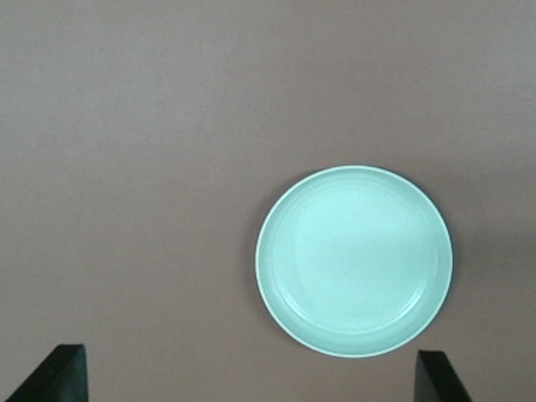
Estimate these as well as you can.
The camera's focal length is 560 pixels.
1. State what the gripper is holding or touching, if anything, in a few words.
nothing
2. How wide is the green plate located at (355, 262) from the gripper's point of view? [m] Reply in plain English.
Just about 0.200 m.
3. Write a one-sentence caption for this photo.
An empty mint green plate sits on a plain brownish-grey surface below a robot gripper.
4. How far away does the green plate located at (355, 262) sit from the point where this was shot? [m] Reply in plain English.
Maybe 0.588 m.
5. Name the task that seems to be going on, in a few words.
possibly approaching a plate
